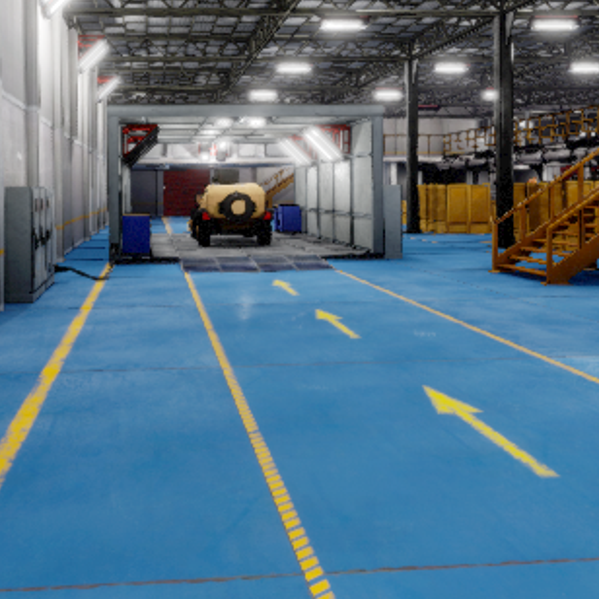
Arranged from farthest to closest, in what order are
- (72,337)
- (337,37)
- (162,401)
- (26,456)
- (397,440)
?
1. (337,37)
2. (72,337)
3. (162,401)
4. (397,440)
5. (26,456)

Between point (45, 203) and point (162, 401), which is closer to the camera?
point (162, 401)

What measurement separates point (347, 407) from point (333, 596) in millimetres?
2860

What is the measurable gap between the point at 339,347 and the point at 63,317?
4.61m

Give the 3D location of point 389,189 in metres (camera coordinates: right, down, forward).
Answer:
(2.55, -3.34, 18.77)

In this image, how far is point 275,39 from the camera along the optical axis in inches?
1075

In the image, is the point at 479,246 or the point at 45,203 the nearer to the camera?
the point at 45,203

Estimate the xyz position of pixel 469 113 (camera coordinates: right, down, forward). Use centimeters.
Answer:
(1412, -1607, 5423)

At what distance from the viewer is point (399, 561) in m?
3.95

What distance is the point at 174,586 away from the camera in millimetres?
3533

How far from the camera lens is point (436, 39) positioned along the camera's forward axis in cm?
2904

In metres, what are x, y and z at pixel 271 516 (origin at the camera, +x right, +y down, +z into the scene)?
(-0.23, 1.35, 4.31)

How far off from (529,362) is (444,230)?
22292mm

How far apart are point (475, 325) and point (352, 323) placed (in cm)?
181

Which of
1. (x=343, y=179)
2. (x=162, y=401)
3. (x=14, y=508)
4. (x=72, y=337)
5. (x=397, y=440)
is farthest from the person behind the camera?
(x=343, y=179)

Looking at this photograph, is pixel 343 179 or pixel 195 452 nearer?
pixel 195 452

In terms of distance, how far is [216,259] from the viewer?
682 inches

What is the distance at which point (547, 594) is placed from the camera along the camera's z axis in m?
3.77

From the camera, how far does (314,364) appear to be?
25.6 ft

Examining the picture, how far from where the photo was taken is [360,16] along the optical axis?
2054 cm

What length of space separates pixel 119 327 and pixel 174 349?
1595 mm

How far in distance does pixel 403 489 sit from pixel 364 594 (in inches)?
49.5

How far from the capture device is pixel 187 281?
14326 millimetres
